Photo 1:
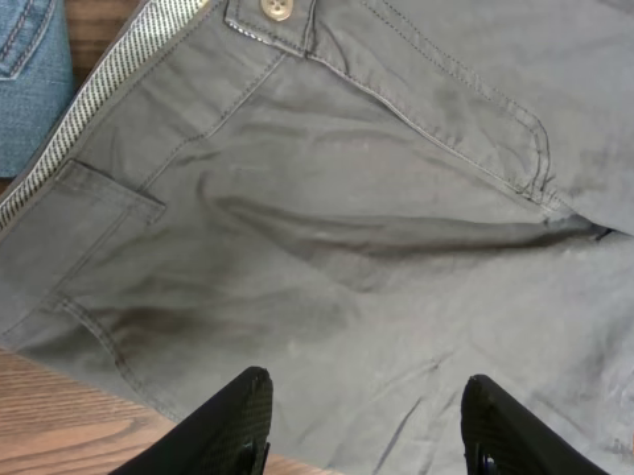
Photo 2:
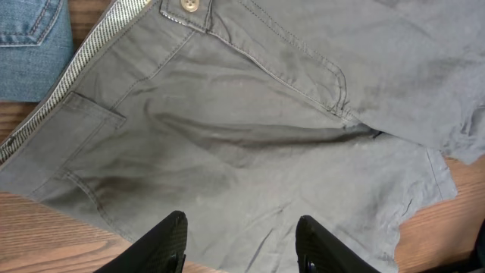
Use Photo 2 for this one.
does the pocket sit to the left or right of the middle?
left
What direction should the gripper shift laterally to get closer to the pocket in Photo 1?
left
